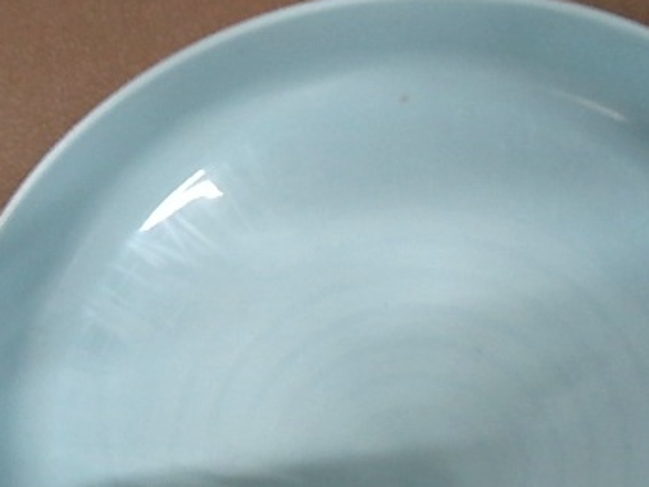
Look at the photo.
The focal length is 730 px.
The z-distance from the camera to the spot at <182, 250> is 5.6 inches.
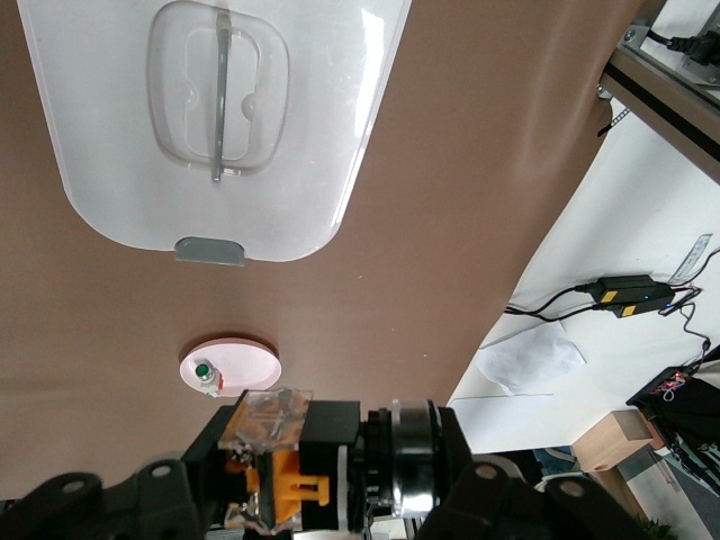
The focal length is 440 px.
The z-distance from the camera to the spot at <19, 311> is 25.5 inches.
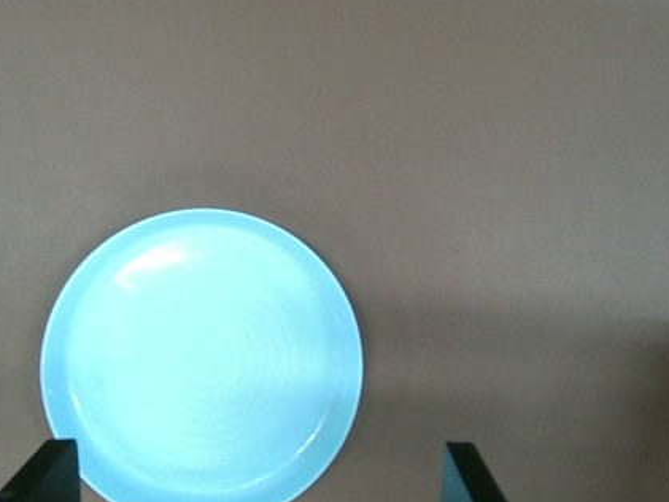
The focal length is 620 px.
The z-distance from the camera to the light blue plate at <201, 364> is 14.5 inches.
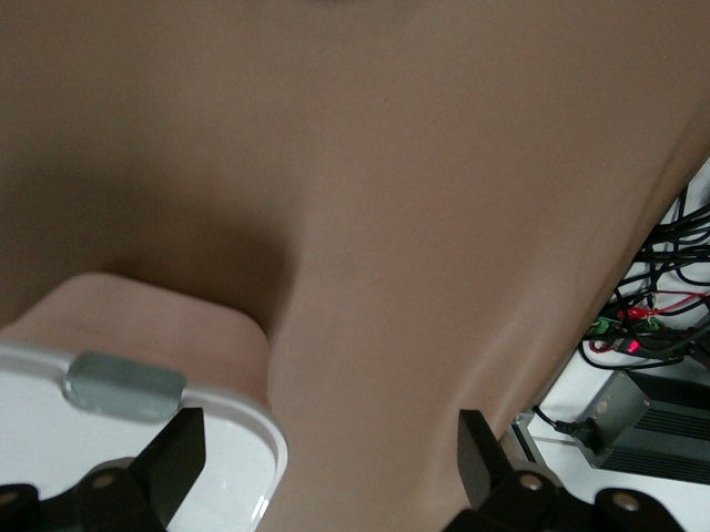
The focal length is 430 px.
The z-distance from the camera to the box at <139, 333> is 12.5 inches.
